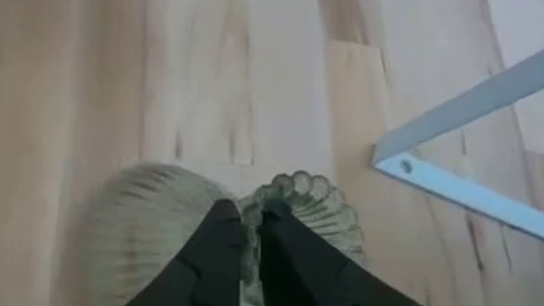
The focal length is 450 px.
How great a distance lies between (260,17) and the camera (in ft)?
0.82

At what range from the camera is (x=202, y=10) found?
0.774 feet

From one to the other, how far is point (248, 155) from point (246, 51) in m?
0.06

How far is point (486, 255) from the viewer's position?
0.26 m

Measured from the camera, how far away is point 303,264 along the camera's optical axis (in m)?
0.07

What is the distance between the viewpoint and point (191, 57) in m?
0.22

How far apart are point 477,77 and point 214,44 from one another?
0.563 feet

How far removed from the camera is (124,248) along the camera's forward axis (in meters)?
0.18

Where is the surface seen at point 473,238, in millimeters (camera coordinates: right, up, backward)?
(106, -45, -260)

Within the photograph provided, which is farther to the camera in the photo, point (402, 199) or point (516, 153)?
point (516, 153)

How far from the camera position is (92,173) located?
0.19 meters

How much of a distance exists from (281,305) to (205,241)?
0.02 m

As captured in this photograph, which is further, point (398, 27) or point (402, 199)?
point (398, 27)

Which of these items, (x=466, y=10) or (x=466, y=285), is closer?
(x=466, y=285)

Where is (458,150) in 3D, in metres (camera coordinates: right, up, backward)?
(0.104, 0.002, -0.276)

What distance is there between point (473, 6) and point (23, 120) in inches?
11.43

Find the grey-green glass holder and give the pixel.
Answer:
[142,232]

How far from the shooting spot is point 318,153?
9.34 inches
